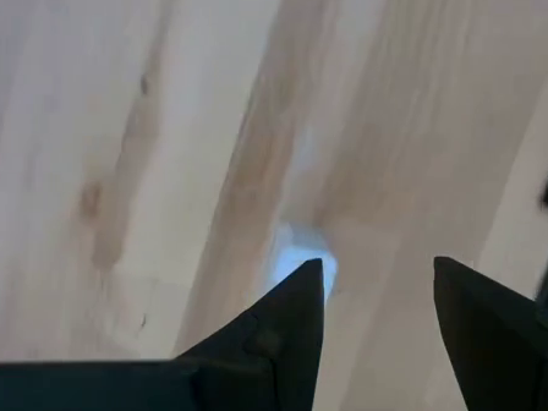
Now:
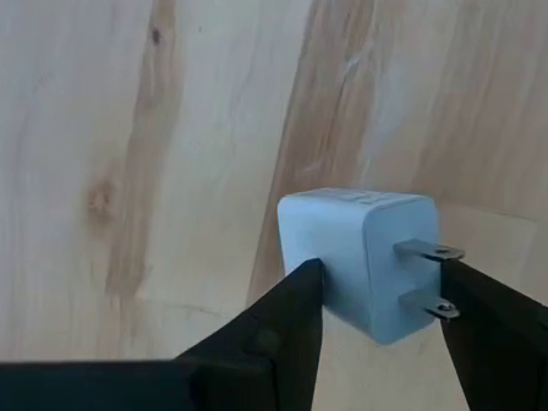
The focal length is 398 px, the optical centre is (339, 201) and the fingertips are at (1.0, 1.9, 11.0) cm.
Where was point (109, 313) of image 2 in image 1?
[91, 283]
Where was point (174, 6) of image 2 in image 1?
[160, 69]
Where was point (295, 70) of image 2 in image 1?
[241, 120]
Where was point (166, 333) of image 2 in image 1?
[135, 298]
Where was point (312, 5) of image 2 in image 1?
[256, 78]
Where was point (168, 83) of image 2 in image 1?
[151, 121]
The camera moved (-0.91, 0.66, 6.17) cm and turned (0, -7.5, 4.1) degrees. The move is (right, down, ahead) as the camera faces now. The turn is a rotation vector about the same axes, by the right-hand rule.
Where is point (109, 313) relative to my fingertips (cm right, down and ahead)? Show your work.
Match in image 1: (91, 283)
Lens distortion: small
Corrected for the turn = (91, 283) rotated by (0, 7.5, -4.1) degrees = (164, 292)
Shift in x = 164 - 109 = 55 px
Pixels from centre = 164 - 339 = -175 px
Depth = (focal length * move right - pixels from centre * move ahead) / shift = (398 * (-0.91) - (-175) * 6.17) / 55 = (-362.18 - (-1079.75)) / 55 = 717.57 / 55 = 13.0 cm
Right of the camera: about -7.6 cm
Down from the camera: about 3.8 cm
Offset = (right, down, depth) - fingertips = (-7.6, 3.8, 13.0) - (1.0, 1.9, 11.0) = (-8.6, 1.9, 2.0) cm
Is that point where the fingertips would close? no
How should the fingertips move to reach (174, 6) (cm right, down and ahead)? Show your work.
Match in image 1: (160, 69)
Lens distortion: small
Corrected for the turn = (160, 69) rotated by (0, 7.5, -4.1) degrees = (211, 86)
Shift in y = 86 - 6 = 80 px
Pixels from centre = 86 - 201 = -115 px
Depth = (focal length * move down - pixels from centre * move ahead) / shift = (398 * 0.66 - (-115) * 6.17) / 80 = (262.68 - (-709.55)) / 80 = 972.23 / 80 = 12.2 cm
Right of the camera = (x - centre x) * depth / focal length = (174 - 339) * 12.2 / 398 = -5.1 cm
Down from the camera = (y - centre y) * depth / focal length = (6 - 201) * 12.2 / 398 = -6.0 cm
Offset = (right, down, depth) - fingertips = (-5.1, -6.0, 12.2) - (1.0, 1.9, 11.0) = (-6.1, -7.9, 1.2) cm
Is that point where the fingertips would close? no
